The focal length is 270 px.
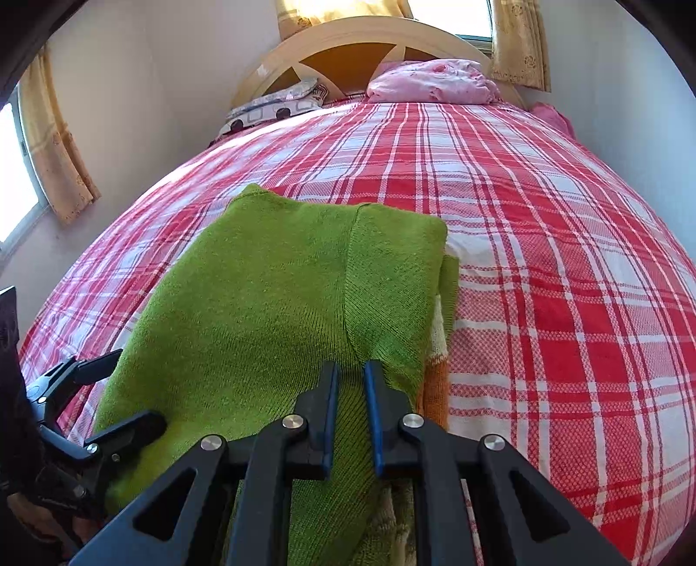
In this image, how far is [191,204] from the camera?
41.1 cm

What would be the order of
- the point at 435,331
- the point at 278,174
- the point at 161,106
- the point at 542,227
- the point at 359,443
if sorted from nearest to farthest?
the point at 359,443 → the point at 435,331 → the point at 542,227 → the point at 278,174 → the point at 161,106

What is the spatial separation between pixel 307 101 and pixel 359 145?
0.977 meters

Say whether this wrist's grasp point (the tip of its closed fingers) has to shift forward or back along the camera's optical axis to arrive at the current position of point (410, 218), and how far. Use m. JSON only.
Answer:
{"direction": "forward", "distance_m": 0.043}

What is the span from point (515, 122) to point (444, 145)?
0.406 m

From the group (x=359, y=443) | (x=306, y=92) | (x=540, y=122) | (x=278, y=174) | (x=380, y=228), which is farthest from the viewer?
(x=306, y=92)

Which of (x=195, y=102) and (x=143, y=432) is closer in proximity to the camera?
(x=143, y=432)

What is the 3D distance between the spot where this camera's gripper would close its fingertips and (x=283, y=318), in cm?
4.5

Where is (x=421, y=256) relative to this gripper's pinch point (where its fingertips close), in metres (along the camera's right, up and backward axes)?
(0.038, 0.060, -0.012)

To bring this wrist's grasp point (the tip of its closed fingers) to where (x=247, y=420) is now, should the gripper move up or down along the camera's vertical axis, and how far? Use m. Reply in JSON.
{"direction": "down", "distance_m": 0.019}

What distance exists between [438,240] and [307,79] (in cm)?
160.9

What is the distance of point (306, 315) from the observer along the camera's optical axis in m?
0.138

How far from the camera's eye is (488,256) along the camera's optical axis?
0.190 m

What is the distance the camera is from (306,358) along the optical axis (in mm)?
123

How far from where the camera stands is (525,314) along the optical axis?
149mm

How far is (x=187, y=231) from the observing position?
0.334 m

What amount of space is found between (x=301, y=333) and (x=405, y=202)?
0.643 feet

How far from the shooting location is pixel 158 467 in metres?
0.092

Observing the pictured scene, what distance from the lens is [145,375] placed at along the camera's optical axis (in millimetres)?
117

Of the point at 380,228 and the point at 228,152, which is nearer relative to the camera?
the point at 380,228

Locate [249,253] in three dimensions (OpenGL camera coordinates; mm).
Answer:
(-71, 32, -177)

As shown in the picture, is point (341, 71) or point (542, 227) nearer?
point (542, 227)

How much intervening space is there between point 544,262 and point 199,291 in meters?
0.255

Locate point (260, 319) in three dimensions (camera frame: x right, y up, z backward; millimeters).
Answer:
(-48, -11, -136)

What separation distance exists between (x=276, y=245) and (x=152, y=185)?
6.533 feet

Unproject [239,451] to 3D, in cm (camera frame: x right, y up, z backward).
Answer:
(-3.2, -4.5, -6.4)

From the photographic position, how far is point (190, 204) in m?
0.412
